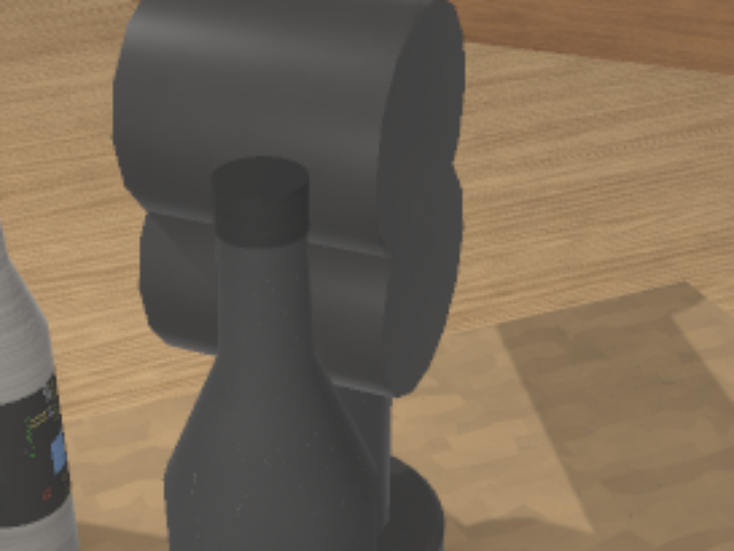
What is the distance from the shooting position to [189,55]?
0.53 metres

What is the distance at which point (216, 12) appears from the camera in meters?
0.54

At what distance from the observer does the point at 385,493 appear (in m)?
0.67

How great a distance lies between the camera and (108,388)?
215.4cm

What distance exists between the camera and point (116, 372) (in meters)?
2.20

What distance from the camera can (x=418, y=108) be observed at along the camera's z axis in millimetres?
538

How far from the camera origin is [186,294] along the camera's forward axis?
0.58 metres

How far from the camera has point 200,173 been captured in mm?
538

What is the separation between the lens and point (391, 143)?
516mm
